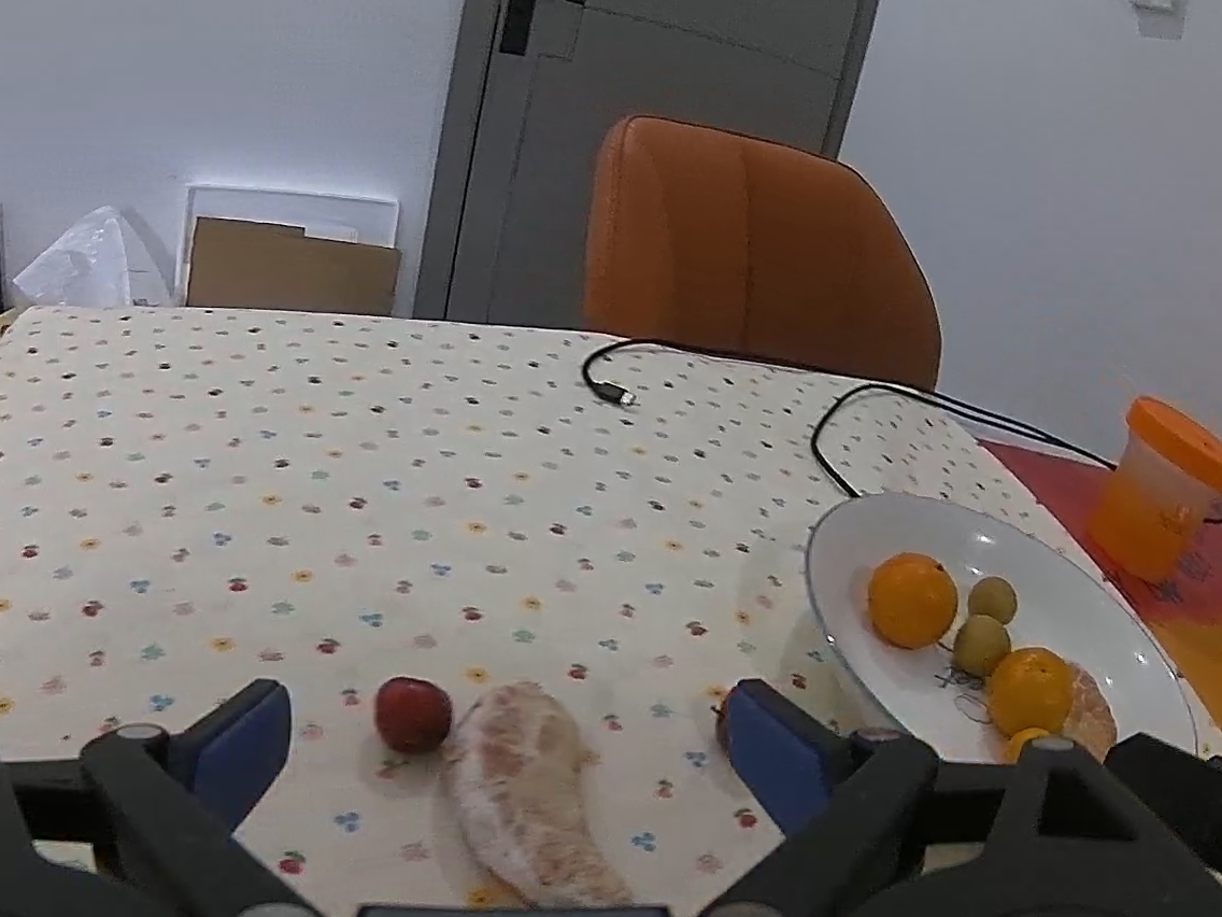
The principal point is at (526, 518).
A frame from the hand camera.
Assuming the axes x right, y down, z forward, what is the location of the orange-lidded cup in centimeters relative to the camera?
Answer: (43.3, -0.9, 40.3)
